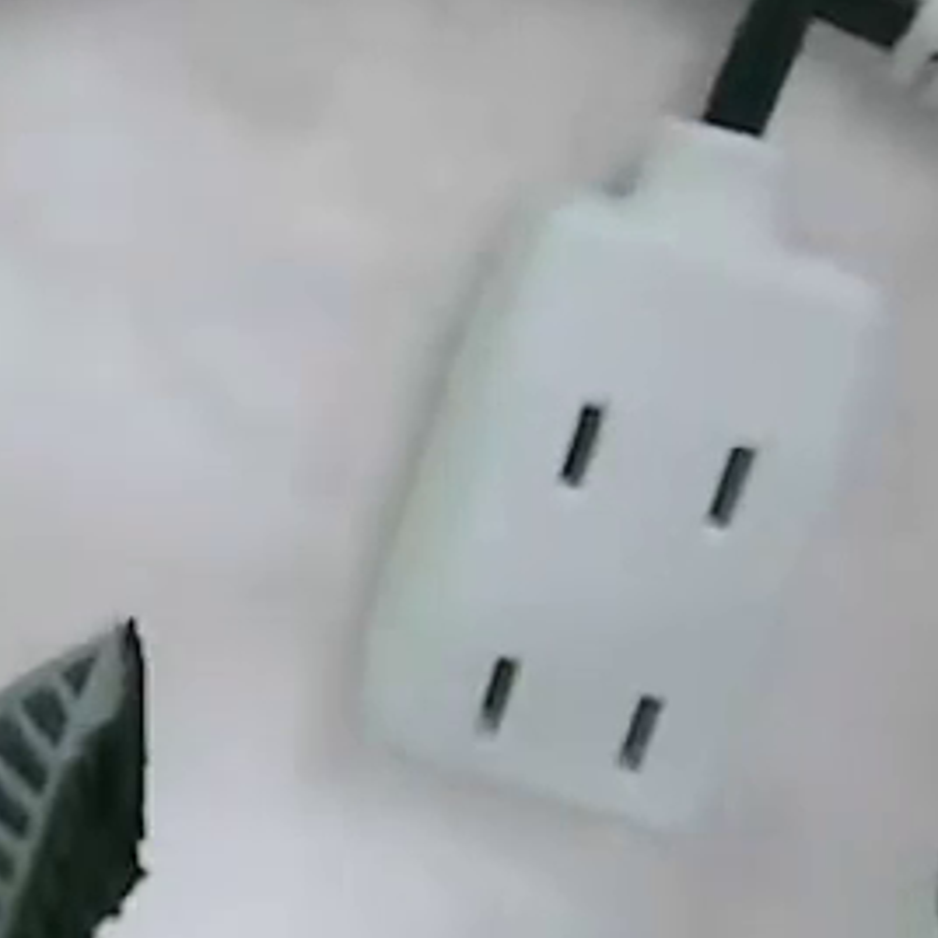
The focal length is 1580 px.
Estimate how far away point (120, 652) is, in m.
0.12
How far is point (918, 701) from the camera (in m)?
0.15
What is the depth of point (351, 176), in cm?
14.1
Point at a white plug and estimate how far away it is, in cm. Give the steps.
Position in the image: (631, 470)
Edge pixels: (518, 785), (749, 139)
Size in the image = √((749 − 518)² + (785 − 139)²) = 686 px
Physical size ≈ 6.3 cm
Depth = focal length × physical size ÷ size in the image = 1580 × 6.3 ÷ 686 = 14.5 cm
